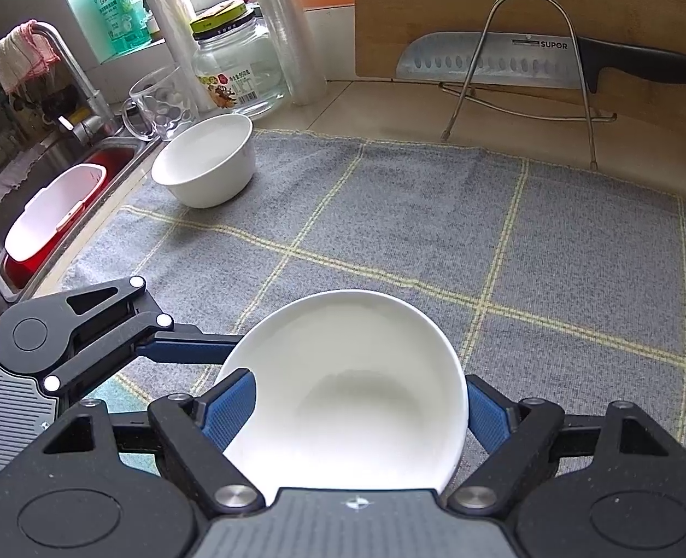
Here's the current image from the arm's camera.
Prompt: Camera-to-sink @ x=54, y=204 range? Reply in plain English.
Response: The distance from the camera to the sink @ x=54, y=204 is 0.561 m.

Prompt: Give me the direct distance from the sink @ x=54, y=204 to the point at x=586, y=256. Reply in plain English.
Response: Going straight from the sink @ x=54, y=204 to the point at x=586, y=256 covers 0.742 m.

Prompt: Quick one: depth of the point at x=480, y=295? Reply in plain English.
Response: The point at x=480, y=295 sits 0.250 m from the camera.

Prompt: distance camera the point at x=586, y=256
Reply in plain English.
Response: The point at x=586, y=256 has a depth from the camera of 0.246 m.

